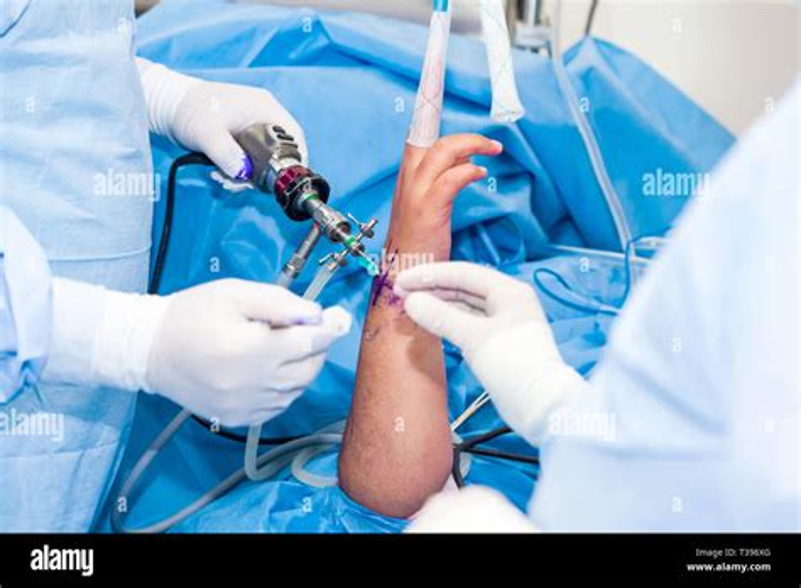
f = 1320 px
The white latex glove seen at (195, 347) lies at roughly 1055 millimetres from the camera.
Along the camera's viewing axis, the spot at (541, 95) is 1533 millimetres out.
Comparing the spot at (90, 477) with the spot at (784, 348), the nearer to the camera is the spot at (784, 348).
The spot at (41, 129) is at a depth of 1134 millimetres.
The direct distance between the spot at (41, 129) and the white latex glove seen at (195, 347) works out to 247 millimetres.
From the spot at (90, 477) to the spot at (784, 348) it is 639 millimetres.
